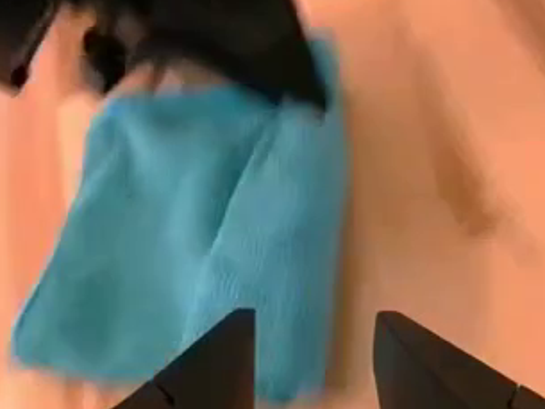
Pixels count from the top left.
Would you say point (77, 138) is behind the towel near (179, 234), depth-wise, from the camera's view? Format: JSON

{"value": true}

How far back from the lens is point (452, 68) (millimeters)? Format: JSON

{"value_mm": 250}

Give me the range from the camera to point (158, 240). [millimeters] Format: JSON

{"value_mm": 245}

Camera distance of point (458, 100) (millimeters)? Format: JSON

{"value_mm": 242}

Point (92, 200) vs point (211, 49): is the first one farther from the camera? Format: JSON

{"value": true}

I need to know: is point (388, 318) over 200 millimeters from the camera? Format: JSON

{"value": false}

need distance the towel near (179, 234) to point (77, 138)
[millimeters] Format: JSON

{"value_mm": 107}

